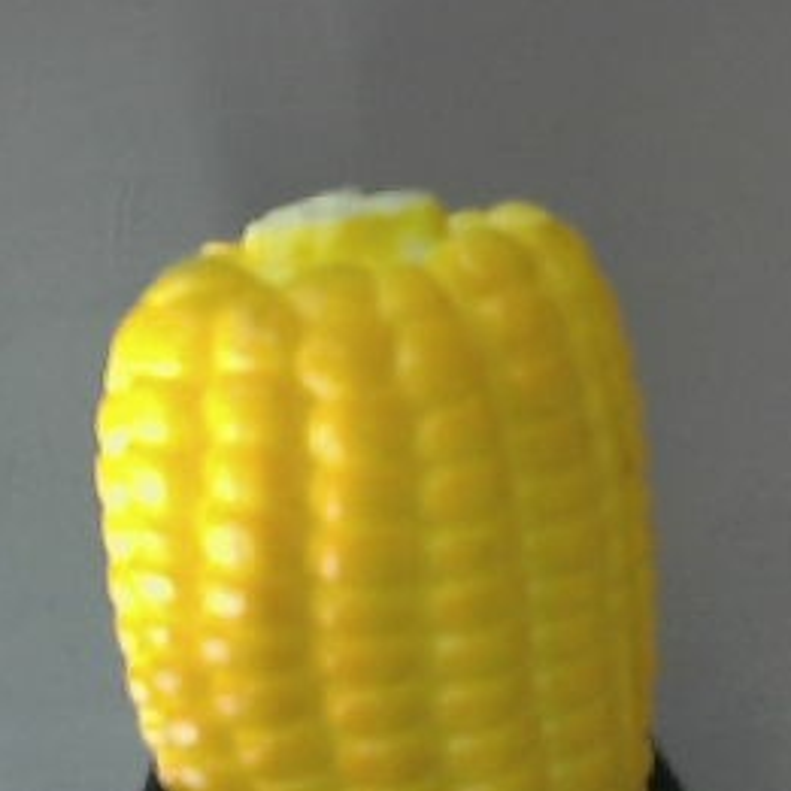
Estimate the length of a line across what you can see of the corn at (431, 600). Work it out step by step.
Real span ≈ 4.6 cm
Edges: (113, 600), (650, 600)
Apparent span = 650 - 113 = 537 px
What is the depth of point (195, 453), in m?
0.110
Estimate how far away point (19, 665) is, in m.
0.250
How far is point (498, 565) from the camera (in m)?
0.109
